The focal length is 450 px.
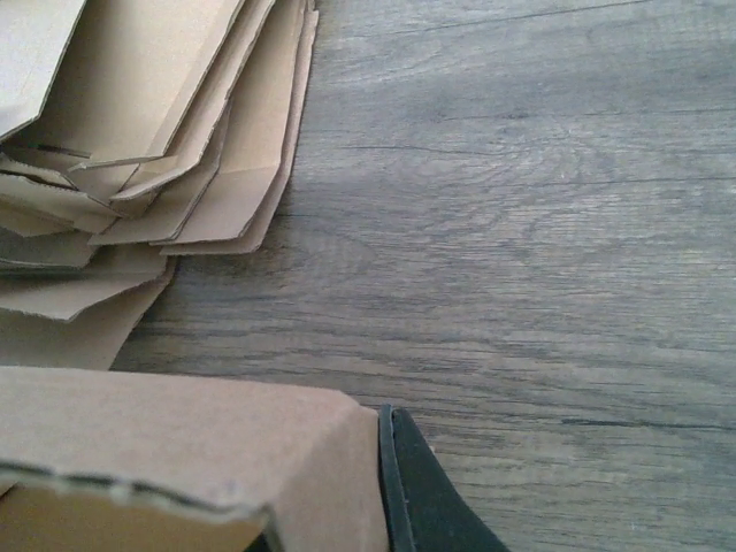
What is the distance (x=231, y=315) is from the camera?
23.1 cm

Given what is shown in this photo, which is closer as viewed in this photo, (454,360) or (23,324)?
(454,360)

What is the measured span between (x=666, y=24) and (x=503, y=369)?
0.213m

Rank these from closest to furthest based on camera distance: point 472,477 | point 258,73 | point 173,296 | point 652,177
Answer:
1. point 472,477
2. point 652,177
3. point 173,296
4. point 258,73

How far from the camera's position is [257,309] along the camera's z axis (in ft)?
0.750

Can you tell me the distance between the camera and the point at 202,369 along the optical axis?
22.2 centimetres

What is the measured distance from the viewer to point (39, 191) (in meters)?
0.230

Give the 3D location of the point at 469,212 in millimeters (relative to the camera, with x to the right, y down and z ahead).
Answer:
(52, -32, 225)

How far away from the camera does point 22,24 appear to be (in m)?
0.308

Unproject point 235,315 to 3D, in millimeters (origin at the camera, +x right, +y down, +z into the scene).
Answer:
(-67, 20, 230)

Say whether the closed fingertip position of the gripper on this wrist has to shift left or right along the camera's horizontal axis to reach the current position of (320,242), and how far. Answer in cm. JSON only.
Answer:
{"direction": "left", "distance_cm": 2.5}

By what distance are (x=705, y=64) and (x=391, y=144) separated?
0.166 m

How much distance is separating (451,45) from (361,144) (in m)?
0.086

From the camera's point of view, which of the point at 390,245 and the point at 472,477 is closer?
the point at 472,477

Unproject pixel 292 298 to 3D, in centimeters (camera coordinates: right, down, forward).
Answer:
(-3.7, 1.1, 22.7)

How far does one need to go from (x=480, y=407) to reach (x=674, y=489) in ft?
0.244

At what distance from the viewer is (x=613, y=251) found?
202mm

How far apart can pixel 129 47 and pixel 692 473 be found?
38.7 cm

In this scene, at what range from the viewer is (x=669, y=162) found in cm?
21.3

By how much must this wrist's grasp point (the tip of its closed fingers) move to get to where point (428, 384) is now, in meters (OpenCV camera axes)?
(0.026, 0.013, 0.102)

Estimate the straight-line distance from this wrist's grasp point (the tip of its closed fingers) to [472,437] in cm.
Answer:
10.5

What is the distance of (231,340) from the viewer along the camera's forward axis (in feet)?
0.738

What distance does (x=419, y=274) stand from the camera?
0.715ft

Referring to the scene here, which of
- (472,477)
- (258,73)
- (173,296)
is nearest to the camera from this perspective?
(472,477)

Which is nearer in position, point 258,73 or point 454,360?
point 454,360

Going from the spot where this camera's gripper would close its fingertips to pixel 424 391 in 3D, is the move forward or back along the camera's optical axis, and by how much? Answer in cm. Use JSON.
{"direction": "forward", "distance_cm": 10.1}

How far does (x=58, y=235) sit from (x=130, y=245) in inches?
1.65
